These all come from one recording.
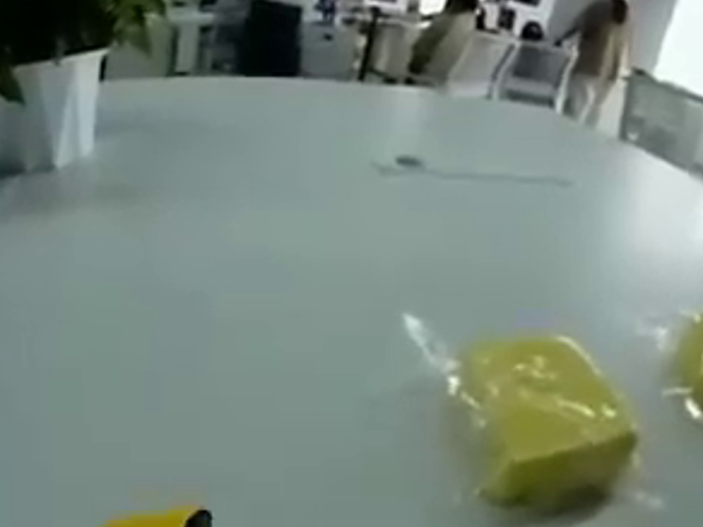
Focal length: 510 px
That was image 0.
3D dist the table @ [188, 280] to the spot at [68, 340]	9.0 cm
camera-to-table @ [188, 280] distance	31.8 cm
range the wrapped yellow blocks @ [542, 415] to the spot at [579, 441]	2.2 cm
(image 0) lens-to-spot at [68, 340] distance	25.9 cm
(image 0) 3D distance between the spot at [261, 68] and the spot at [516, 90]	140.1 cm
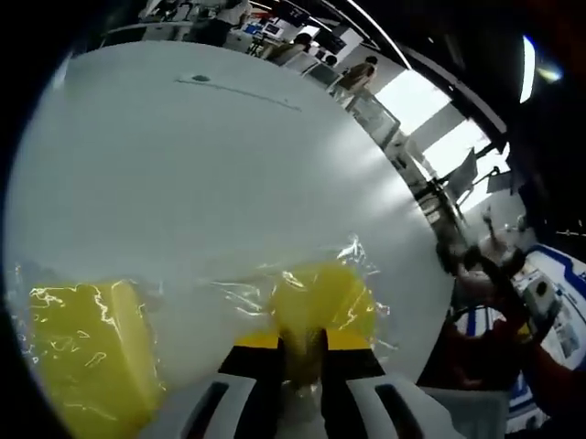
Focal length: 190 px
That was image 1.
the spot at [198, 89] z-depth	17.8 cm
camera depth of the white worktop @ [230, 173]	15.9 cm
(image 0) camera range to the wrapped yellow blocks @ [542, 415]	22.2 cm
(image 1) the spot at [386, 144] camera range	108.3 cm
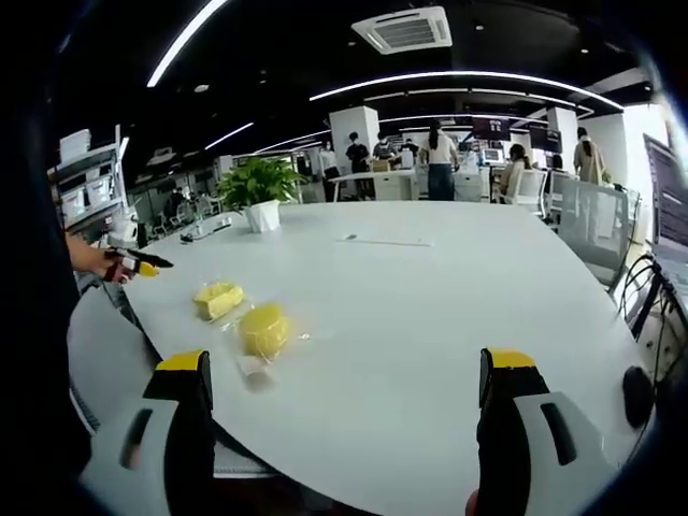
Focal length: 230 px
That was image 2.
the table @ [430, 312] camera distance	33.1 cm
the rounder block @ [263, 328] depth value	29.1 cm
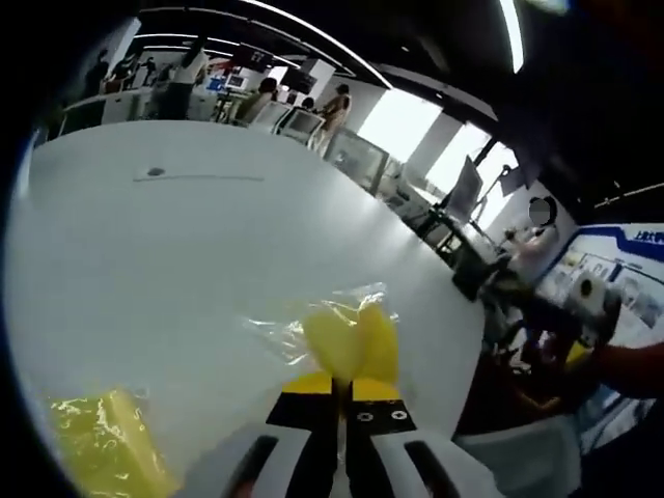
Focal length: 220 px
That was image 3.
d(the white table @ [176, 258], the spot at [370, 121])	400.3 cm
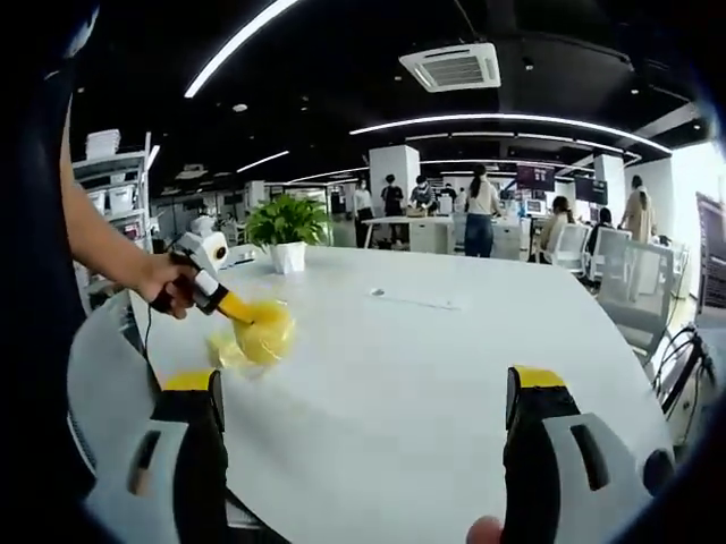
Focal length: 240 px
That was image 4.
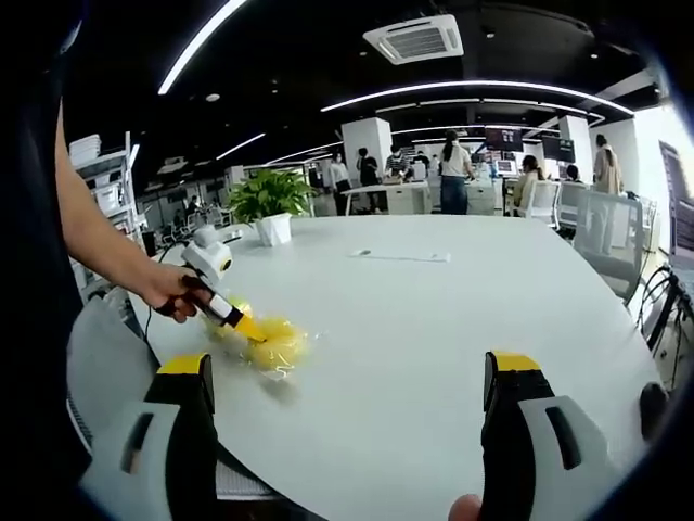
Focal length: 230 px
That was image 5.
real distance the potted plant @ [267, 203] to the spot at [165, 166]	565.1 cm
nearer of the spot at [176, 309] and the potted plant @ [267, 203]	the spot at [176, 309]
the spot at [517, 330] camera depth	26.6 cm
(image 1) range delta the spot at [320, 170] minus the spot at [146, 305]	16.8 cm
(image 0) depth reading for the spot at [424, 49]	248.9 cm
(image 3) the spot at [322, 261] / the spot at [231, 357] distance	17.9 cm
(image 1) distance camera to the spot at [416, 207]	49.3 cm
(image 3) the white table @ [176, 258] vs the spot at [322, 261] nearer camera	the white table @ [176, 258]
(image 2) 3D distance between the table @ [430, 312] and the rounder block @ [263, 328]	25.1 cm
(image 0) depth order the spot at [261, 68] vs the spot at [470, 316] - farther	the spot at [261, 68]
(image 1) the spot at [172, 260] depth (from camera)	10.3 cm
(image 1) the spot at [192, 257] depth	11.2 cm
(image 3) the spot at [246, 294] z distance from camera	20.2 cm
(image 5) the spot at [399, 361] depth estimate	27.4 cm
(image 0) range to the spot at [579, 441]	20.7 cm
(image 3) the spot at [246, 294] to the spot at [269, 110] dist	216.1 cm
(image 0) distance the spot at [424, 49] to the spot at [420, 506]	261.1 cm
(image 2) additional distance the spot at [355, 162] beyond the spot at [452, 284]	421.5 cm
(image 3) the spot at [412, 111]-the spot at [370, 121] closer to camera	the spot at [412, 111]
